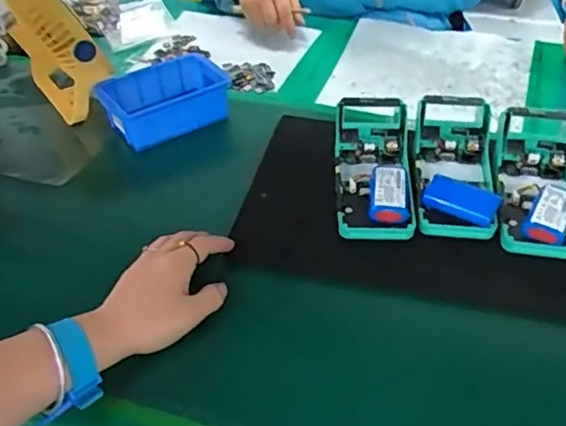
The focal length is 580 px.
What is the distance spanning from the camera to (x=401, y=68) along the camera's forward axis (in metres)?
0.851

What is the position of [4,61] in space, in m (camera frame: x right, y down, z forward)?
(-0.401, -0.218, 0.848)

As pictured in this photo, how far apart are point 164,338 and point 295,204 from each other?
0.196m

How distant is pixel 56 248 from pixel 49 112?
0.186 m

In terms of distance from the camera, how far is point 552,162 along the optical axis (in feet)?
1.998

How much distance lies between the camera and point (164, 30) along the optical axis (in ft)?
3.144

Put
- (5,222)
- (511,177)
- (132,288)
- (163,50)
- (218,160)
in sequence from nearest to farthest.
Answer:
(132,288)
(511,177)
(5,222)
(218,160)
(163,50)

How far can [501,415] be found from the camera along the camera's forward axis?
73.5cm

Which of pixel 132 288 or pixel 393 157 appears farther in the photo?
pixel 393 157

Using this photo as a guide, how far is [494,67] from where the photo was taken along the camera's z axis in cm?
85.5

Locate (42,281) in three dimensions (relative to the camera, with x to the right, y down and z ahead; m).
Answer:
(-0.279, 0.079, 0.672)

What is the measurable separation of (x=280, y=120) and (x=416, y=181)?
223 mm

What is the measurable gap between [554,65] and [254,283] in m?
0.599

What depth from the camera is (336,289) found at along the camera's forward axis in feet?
1.791

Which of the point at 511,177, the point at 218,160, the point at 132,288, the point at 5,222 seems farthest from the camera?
the point at 218,160

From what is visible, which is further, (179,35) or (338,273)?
(179,35)

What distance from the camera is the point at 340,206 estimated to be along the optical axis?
0.577 meters

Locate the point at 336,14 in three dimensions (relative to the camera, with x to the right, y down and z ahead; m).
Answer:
(0.090, -0.333, 0.986)

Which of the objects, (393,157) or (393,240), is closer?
(393,240)

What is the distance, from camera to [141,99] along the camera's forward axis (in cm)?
74.7

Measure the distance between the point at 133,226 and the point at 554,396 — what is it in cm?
57.9

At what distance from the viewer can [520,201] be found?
57.7cm

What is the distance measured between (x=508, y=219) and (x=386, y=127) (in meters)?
0.160
